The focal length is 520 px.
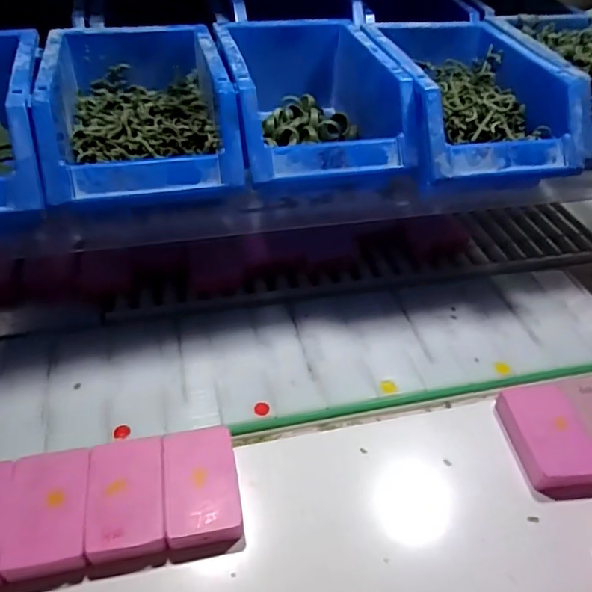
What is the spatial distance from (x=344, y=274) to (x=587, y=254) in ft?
0.841

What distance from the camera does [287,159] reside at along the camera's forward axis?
13.70 inches

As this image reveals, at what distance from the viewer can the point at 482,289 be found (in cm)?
47.2

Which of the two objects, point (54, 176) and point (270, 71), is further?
point (270, 71)

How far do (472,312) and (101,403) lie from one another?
30.7 cm

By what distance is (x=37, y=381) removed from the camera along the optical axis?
1.232ft

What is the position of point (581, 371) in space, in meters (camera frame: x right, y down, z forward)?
(0.228, 0.060, 0.413)

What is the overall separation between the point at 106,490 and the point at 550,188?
0.394 meters

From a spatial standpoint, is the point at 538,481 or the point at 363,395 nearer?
the point at 538,481

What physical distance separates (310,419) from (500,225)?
0.329 meters

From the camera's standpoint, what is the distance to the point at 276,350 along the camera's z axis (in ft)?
1.341

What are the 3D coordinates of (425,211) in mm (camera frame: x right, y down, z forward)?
(99, -65, 396)

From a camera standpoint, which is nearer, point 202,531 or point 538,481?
point 202,531

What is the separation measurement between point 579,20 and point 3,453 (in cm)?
57.8

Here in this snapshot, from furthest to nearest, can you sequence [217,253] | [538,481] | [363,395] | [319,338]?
1. [217,253]
2. [319,338]
3. [363,395]
4. [538,481]

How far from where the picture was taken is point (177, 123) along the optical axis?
0.383 metres

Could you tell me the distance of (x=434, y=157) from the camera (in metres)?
0.353

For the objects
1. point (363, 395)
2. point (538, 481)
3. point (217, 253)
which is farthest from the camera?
point (217, 253)

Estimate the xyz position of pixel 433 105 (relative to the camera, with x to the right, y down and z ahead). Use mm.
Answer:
(93, -129, 352)

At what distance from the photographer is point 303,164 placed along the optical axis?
13.83 inches

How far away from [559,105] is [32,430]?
440mm

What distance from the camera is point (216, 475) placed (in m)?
0.321

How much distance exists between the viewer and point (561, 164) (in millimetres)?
380
